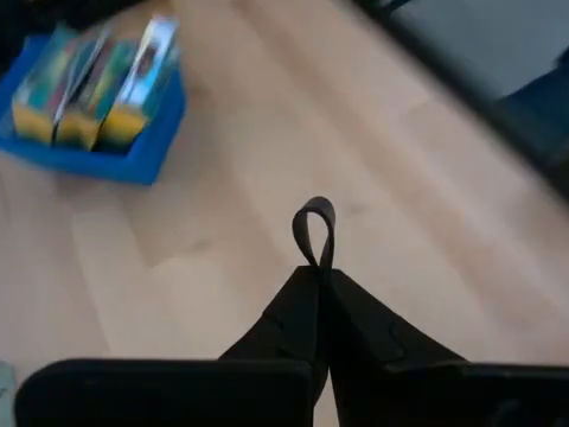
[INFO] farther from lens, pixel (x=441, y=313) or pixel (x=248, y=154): Pixel (x=248, y=154)
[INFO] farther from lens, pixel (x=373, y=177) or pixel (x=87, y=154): Pixel (x=373, y=177)
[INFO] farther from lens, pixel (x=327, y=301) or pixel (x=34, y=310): Pixel (x=34, y=310)
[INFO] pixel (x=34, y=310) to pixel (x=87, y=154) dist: 12.7 cm
